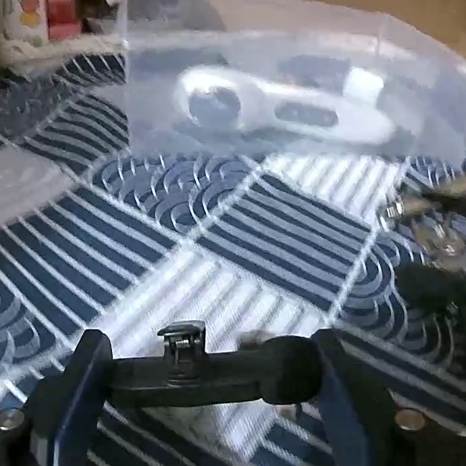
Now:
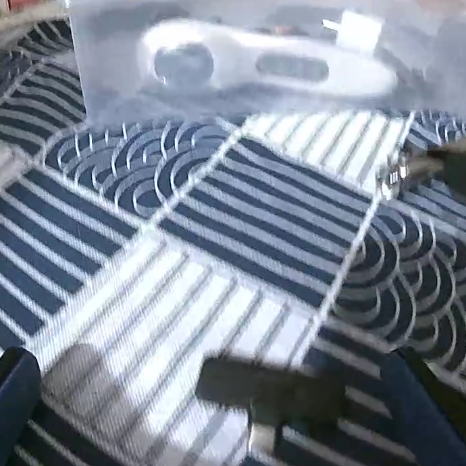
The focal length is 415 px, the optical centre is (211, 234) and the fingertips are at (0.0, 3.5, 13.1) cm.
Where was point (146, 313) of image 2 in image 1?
[187, 309]
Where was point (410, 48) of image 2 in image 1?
[408, 99]
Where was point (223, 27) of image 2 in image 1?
[248, 75]
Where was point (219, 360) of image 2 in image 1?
[248, 348]
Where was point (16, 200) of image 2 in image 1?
[67, 211]
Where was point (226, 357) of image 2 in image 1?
[255, 345]
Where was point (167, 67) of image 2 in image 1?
[200, 108]
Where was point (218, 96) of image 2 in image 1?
[241, 135]
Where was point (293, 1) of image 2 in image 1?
[307, 52]
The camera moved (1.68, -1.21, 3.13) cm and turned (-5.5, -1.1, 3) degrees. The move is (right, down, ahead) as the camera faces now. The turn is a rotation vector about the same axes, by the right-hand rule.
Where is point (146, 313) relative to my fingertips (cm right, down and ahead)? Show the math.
Match in image 1: (187, 309)
Lens distortion: small
Without the rotation = (187, 309) rotated by (5.5, 1.1, -3) degrees = (198, 269)
Disparity in x = 198 - 146 = 52 px
Pixels from centre = 198 - 211 = -13 px
Depth = (focal length * move right - pixels from centre * move ahead) / disparity = (415 * 1.68 - (-13) * 3.13) / 52 = (697.2 - (-40.69)) / 52 = 737.89 / 52 = 14.2 cm
Right of the camera = (x - centre x) * depth / focal length = (146 - 211) * 14.2 / 415 = -2.2 cm
Down from the camera = (y - centre y) * depth / focal length = (313 - 234) * 14.2 / 415 = 2.7 cm
Offset = (right, down, depth) - fingertips = (-2.2, 2.7, 14.2) - (0.0, 3.5, 13.1) = (-2.2, -0.8, 1.1) cm
If I closed now, would that point be between the fingertips? maybe
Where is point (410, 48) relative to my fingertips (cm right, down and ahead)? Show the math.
Match in image 1: (408, 99)
Lens distortion: too large to triangulate
Depth: about 19.4 cm
Right of the camera: about 11.0 cm
Down from the camera: about -10.3 cm
Offset = (right, down, depth) - fingertips = (11.0, -10.3, 19.4) - (0.0, 3.5, 13.1) = (11.0, -13.8, 6.3) cm
If I closed now, would that point be between the fingertips? no
